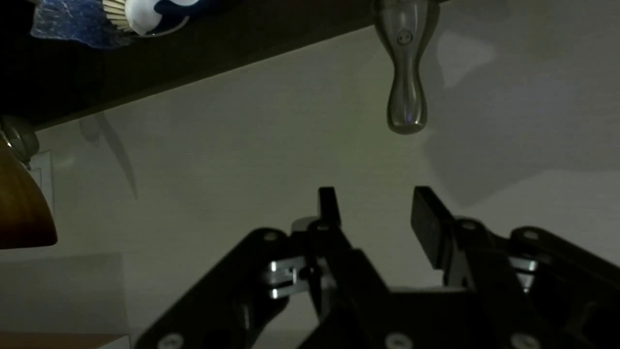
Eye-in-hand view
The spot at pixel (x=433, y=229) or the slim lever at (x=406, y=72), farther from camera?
The slim lever at (x=406, y=72).
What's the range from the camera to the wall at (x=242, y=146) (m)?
Roughly 0.438 metres.
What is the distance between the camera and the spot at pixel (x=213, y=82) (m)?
Roughly 0.459 metres.
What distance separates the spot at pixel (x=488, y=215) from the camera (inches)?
Roughly 13.1 inches.
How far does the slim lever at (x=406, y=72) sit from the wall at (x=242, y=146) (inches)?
Roughly 9.7 inches.
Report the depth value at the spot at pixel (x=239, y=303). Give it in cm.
Roughly 9.3 centimetres.
